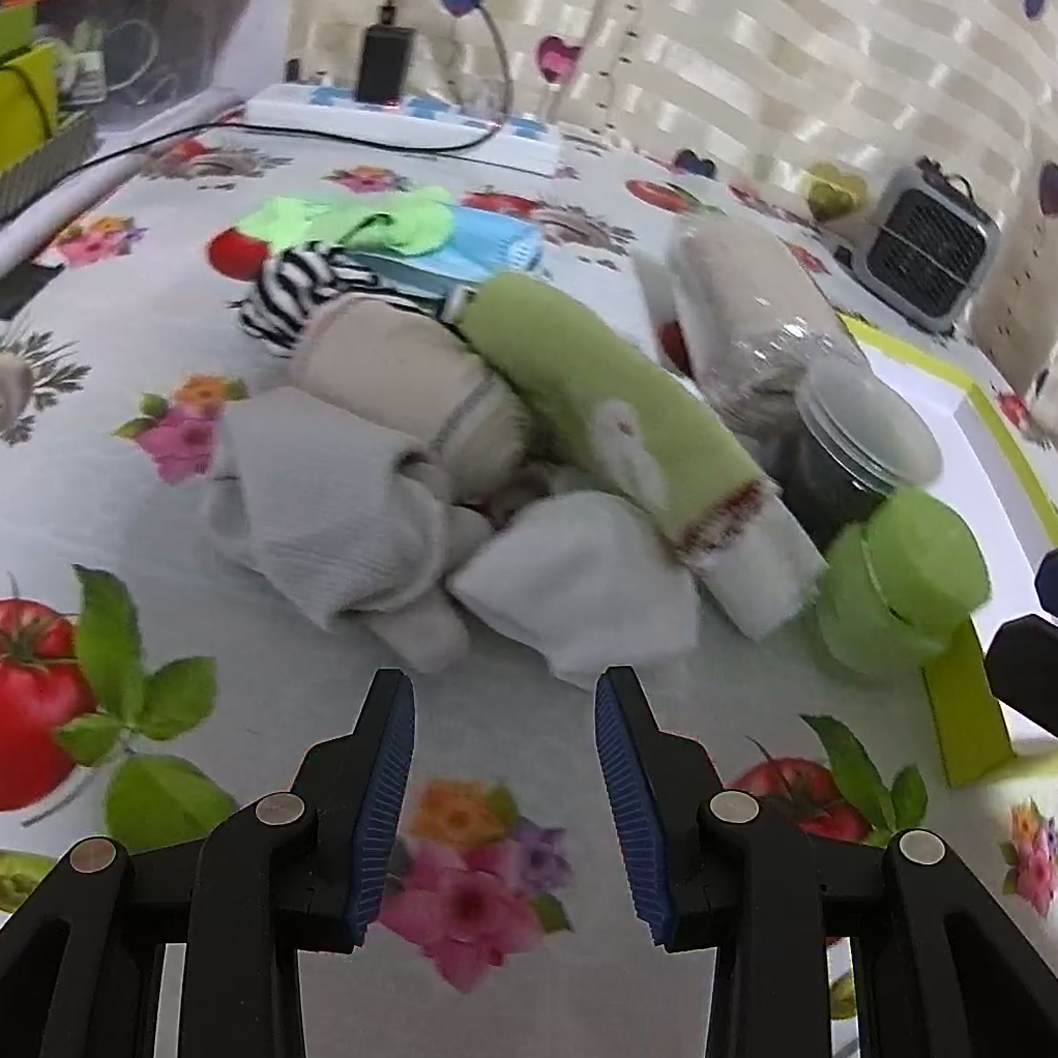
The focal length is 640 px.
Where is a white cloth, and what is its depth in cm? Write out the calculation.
Pixel: (331, 503)
Endpoints: (306, 616), (387, 431)
Size in pixels = sqrt((387 - 306)**2 + (616 - 431)**2) = 202 px
Physical size ~ 5.1 cm
Distance from the camera = focal length * physical size / size in pixels = 640 * 5.1 / 202 = 16.2 cm
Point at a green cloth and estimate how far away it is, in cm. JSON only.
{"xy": [618, 419], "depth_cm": 17.1}
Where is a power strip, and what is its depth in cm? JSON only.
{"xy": [417, 124], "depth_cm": 41.9}
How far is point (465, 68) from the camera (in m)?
0.493
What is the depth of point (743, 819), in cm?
7.3
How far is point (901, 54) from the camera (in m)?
0.403
